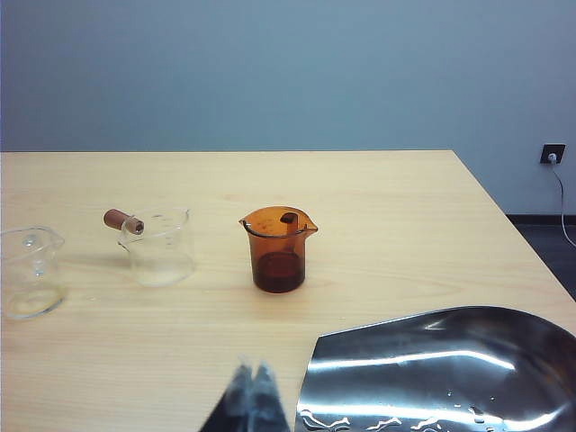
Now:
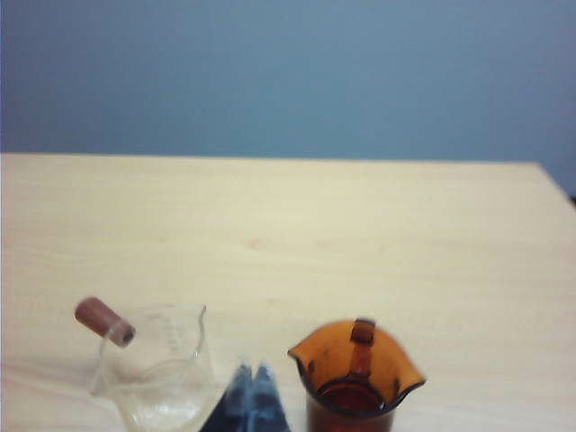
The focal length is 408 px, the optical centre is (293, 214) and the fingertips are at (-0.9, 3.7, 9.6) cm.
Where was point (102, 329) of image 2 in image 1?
[120, 223]
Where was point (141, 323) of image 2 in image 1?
[147, 220]
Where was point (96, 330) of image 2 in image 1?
[117, 226]
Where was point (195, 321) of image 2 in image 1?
[183, 216]
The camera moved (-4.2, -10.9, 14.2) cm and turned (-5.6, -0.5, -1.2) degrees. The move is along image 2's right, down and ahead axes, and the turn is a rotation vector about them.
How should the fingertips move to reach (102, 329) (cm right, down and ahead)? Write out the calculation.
Same point in image 1: (120, 223)
Lens distortion: small
With the camera's turn undone = (120, 223) rotated by (5.6, 0.5, 1.2) degrees = (124, 180)
Disparity in y = 180 − 329 = -149 px
Pixels from centre = 180 − 214 = -34 px
Depth = (focal length × move down − pixels from centre × move ahead) / disparity = (408 × (-10.9) − (-34) × 14.2) / (-149) = (-4447.2 − (-482.8)) / (-149) = -3964.4 / (-149) = 26.6 cm
Right of the camera ≈ -12.3 cm
Down from the camera ≈ 7.4 cm
Offset = (right, down, depth) − fingertips = (-12.3, 7.4, 26.6) − (-0.9, 3.7, 9.6) = (-11.4, 3.7, 17.0) cm
Would the fingertips close on that exact spot? no
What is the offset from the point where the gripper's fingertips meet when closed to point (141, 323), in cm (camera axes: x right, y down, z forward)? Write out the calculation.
Same point in image 1: (147, 220)
Lens distortion: small
With the camera's turn undone = (147, 220) rotated by (5.6, 0.5, 1.2) degrees = (151, 177)
Disparity in y = 177 − 323 = -146 px
Pixels from centre = 177 − 214 = -37 px
Depth = (focal length × move down − pixels from centre × move ahead) / disparity = (408 × (-10.9) − (-37) × 14.2) / (-146) = (-4447.2 − (-525.4)) / (-146) = -3921.8 / (-146) = 26.9 cm
Right of the camera = (x − centre x) × depth / focal length = (141 − 293) × 26.9 / 408 = -10.0 cm
Down from the camera = (y − centre y) × depth / focal length = (323 − 214) × 26.9 / 408 = 7.2 cm
Offset = (right, down, depth) − fingertips = (-10.0, 7.2, 26.9) − (-0.9, 3.7, 9.6) = (-9.1, 3.5, 17.3) cm
Would the fingertips close on that exact spot? no
